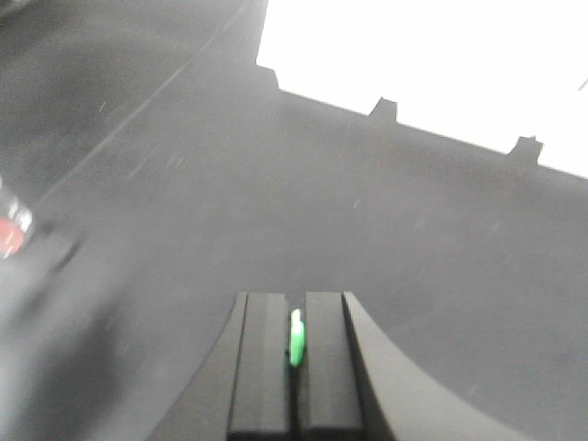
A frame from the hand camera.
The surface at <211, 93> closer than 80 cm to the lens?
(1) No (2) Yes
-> 2
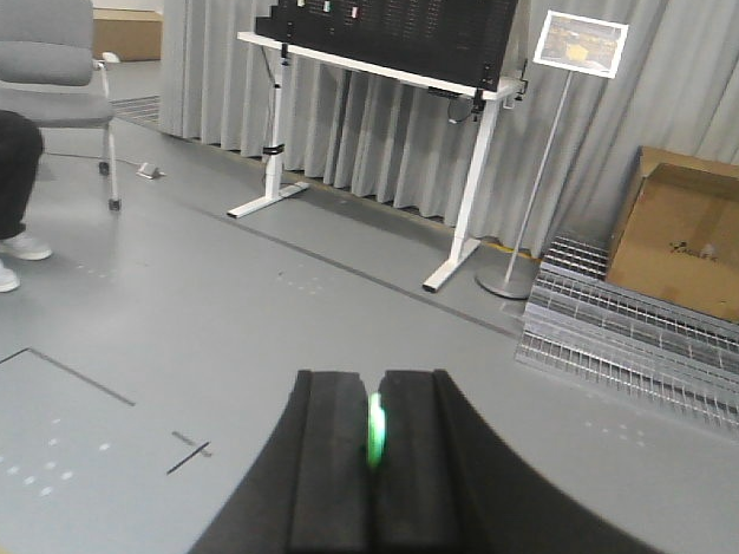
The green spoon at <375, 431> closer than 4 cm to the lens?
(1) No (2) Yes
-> 1
